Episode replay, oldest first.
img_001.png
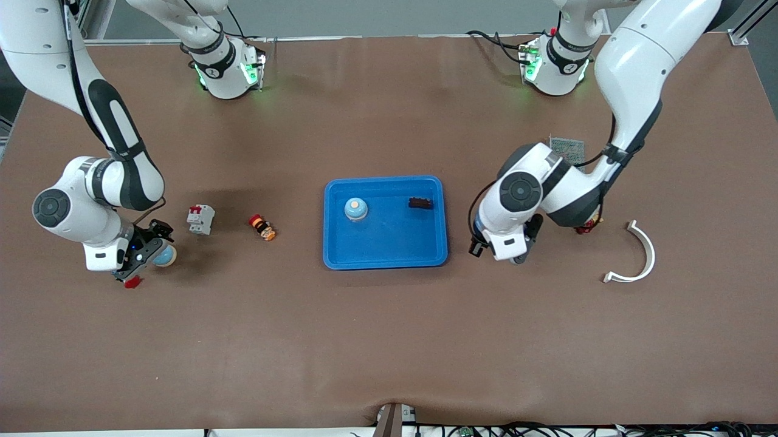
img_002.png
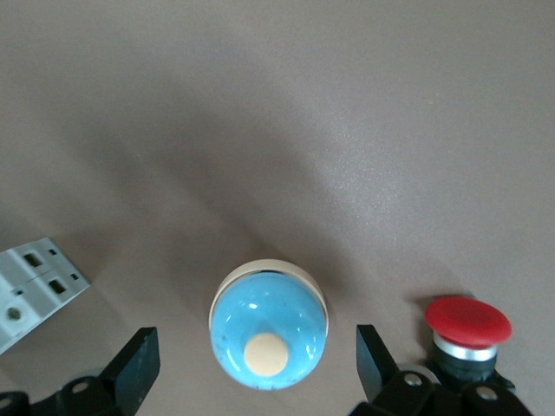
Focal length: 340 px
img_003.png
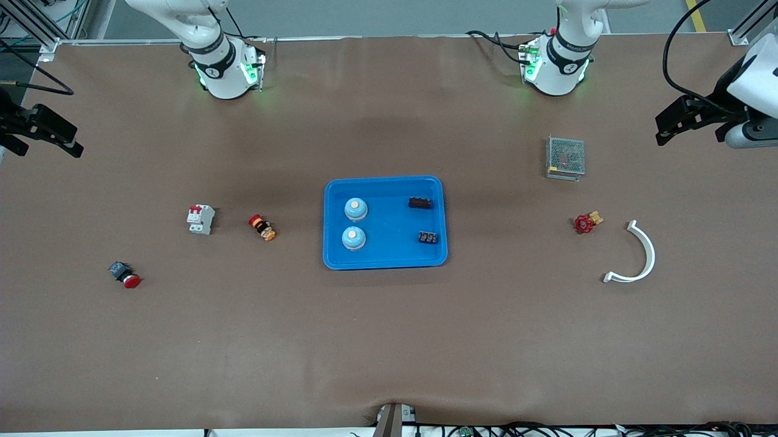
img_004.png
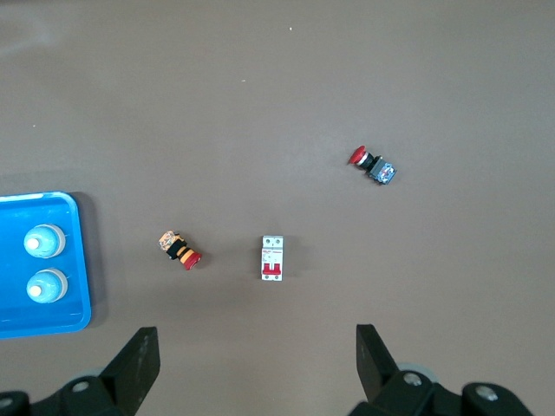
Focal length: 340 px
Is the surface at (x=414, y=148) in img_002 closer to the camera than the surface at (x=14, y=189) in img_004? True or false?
True
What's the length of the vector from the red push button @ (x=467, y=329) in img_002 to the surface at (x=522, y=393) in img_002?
8.1 cm
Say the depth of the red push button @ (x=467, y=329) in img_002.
15.8 cm
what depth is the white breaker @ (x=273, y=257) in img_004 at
57.1 cm
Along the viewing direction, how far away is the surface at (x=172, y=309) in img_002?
18.8 cm
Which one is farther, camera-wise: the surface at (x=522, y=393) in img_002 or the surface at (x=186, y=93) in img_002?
The surface at (x=522, y=393) in img_002
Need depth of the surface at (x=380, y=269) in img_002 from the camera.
18.4 cm
